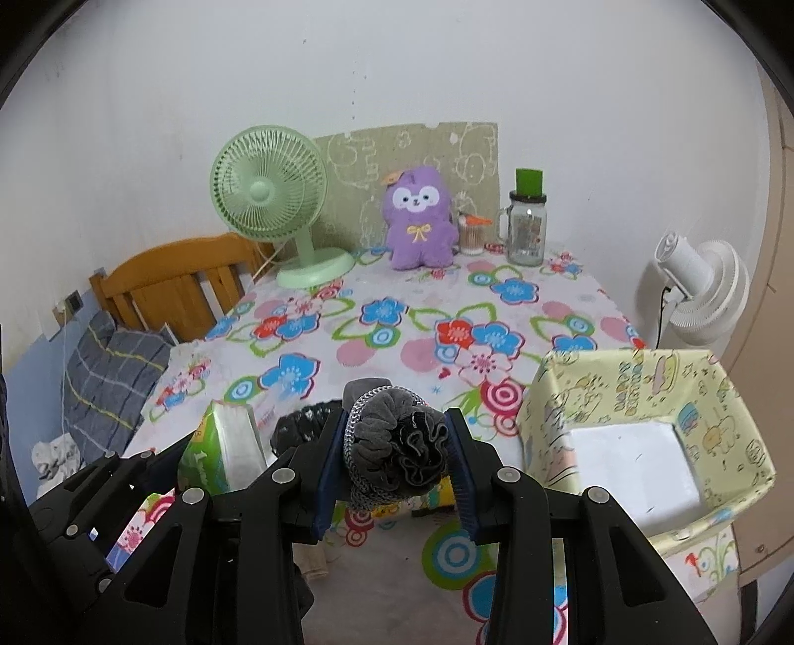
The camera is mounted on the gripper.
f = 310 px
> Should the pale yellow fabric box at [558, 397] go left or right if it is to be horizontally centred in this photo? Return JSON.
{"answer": "left"}
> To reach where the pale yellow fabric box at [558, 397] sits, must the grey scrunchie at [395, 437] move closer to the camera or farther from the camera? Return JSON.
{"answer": "farther"}
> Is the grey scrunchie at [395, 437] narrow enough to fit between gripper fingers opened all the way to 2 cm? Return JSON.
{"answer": false}
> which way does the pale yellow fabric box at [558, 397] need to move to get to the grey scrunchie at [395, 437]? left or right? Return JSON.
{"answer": "left"}
